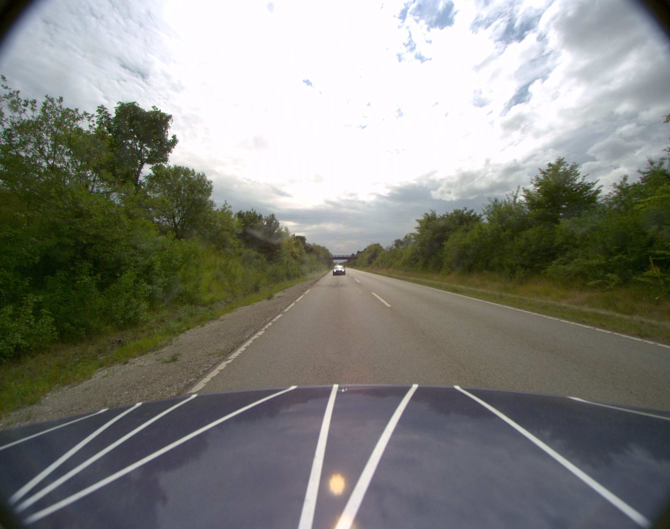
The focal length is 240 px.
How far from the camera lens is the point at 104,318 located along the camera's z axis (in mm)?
5803

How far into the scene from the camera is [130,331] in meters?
6.38

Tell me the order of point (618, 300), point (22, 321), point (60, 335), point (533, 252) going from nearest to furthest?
point (22, 321)
point (60, 335)
point (618, 300)
point (533, 252)

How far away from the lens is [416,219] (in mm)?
33009

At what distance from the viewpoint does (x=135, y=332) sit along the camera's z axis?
253 inches

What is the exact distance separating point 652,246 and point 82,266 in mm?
17811

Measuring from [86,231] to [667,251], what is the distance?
54.9ft

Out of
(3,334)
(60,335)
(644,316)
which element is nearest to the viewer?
(3,334)

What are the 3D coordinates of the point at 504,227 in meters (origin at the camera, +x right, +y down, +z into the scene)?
(10.88, -2.55, 15.21)

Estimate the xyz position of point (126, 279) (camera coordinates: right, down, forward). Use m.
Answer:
(-5.66, 0.34, 6.34)

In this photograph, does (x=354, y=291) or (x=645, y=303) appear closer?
(x=645, y=303)

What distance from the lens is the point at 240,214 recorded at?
25863 millimetres

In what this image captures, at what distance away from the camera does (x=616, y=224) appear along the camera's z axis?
8761 millimetres

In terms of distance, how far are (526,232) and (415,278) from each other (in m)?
10.3

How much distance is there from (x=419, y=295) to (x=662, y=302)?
23.6 ft

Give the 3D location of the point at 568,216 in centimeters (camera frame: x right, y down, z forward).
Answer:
(1376, -301, 1397)

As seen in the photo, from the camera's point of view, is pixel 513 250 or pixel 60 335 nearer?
pixel 60 335

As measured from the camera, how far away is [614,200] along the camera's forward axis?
1009 centimetres

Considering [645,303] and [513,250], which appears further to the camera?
[513,250]

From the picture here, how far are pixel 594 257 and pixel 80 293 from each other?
1673cm

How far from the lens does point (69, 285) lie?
228 inches

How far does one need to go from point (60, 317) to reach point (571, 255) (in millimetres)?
17087

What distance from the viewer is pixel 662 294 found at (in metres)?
6.94
